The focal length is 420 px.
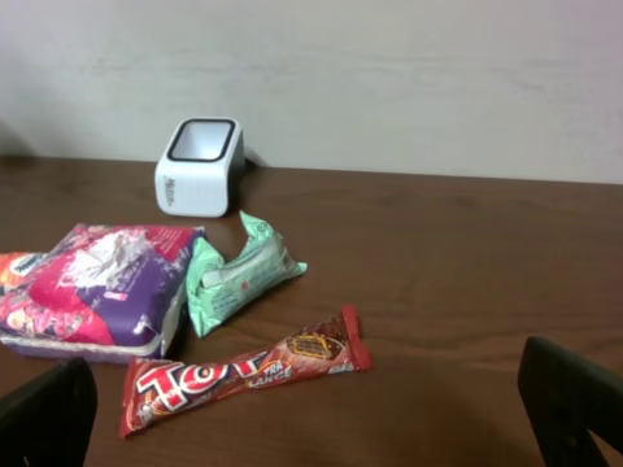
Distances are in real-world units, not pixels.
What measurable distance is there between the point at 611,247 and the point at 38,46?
2.499 feet

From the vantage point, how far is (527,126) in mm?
536

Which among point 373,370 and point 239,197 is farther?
point 239,197

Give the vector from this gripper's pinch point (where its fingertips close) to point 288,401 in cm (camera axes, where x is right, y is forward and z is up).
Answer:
(-1.2, 18.6, -7.8)

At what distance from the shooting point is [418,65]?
20.37 inches

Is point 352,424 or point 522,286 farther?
point 522,286

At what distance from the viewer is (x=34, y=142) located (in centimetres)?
66.4

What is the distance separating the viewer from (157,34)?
546mm

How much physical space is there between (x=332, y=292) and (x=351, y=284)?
20mm

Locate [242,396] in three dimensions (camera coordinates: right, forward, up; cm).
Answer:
(-4.7, 28.4, -11.1)

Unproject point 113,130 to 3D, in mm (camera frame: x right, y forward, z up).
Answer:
(-304, 631, 158)

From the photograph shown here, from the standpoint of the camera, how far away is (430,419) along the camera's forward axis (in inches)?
10.59

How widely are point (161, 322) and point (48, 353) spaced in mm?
89

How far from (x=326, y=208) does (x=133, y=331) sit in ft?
0.946

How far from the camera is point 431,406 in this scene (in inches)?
10.92

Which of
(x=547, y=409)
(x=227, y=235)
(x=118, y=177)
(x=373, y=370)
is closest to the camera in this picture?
(x=547, y=409)

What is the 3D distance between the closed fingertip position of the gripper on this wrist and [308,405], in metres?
0.199

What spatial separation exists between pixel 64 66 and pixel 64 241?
0.372 metres

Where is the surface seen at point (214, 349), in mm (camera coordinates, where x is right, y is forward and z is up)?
(-74, 320, -89)

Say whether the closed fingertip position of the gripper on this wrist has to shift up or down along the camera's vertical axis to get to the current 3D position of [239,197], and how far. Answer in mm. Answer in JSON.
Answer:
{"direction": "up", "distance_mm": 80}

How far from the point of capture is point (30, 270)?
0.346 m

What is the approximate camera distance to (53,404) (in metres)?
0.078

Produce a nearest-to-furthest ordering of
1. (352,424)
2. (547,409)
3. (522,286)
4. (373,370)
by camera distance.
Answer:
(547,409) → (352,424) → (373,370) → (522,286)

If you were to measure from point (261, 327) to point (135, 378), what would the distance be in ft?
0.341

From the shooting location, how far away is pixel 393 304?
0.362 m

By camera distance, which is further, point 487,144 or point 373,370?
point 487,144

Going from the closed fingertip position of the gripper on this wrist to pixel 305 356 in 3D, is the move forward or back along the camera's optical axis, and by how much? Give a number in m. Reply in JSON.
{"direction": "forward", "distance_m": 0.195}
